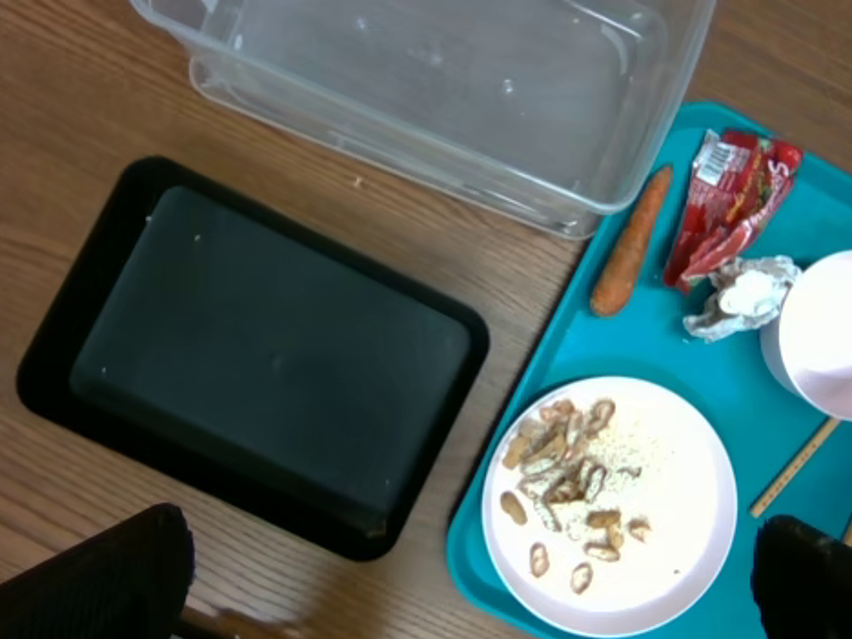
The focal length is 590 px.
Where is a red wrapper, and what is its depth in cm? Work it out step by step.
Pixel: (747, 164)
Endpoints: (700, 278), (758, 135)
Span in pixels = √((758 − 700)² + (278 − 135)²) = 154 px
Actual span ≈ 11.8 cm
Distance from the camera = focal length × actual span ÷ span in pixels = 590 × 11.8 ÷ 154 = 45.2 cm
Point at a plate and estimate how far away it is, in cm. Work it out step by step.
Pixel: (649, 585)
Endpoints: (483, 507), (736, 507)
Span in pixels = 736 − 483 = 253 px
Actual span ≈ 18.4 cm
Distance from the camera = focal length × actual span ÷ span in pixels = 590 × 18.4 ÷ 253 = 42.9 cm
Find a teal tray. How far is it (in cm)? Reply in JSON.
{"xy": [834, 217], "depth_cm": 46.2}
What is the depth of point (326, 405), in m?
0.425
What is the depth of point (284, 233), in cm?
42.4
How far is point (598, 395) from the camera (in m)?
0.432
